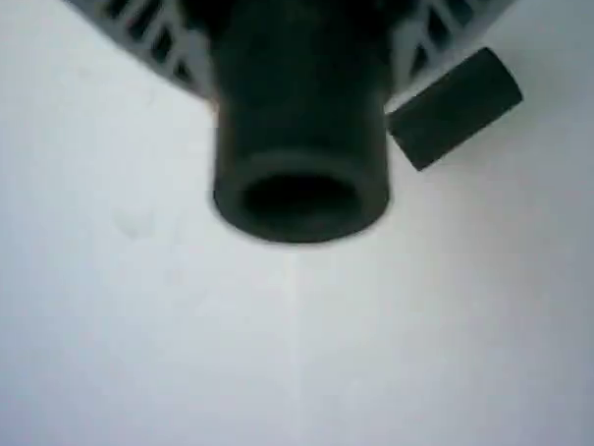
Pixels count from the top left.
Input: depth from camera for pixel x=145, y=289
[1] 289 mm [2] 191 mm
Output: [1] 289 mm
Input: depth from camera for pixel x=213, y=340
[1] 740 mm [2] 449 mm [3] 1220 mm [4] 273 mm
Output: [4] 273 mm
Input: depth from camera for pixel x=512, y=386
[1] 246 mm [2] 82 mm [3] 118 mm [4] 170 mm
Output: [1] 246 mm
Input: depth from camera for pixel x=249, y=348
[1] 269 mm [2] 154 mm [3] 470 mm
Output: [1] 269 mm
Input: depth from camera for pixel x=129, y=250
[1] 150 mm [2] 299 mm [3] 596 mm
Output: [2] 299 mm
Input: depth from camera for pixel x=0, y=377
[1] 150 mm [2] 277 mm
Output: [2] 277 mm
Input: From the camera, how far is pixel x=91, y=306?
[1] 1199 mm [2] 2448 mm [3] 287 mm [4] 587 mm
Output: [3] 287 mm
